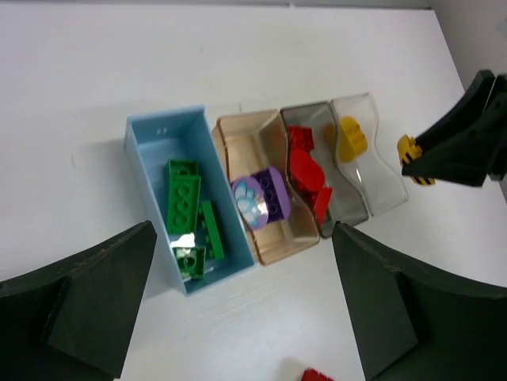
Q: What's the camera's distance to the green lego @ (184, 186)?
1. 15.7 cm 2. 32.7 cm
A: 2. 32.7 cm
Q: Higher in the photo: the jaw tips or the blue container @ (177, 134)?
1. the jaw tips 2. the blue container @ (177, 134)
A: 2. the blue container @ (177, 134)
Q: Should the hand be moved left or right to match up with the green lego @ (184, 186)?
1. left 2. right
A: 1. left
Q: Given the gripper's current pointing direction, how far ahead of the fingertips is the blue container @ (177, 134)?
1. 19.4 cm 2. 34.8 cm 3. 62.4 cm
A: 1. 19.4 cm
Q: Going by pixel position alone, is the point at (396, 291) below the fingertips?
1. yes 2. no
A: 1. yes
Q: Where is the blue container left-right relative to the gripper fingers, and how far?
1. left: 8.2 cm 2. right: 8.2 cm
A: 1. left: 8.2 cm
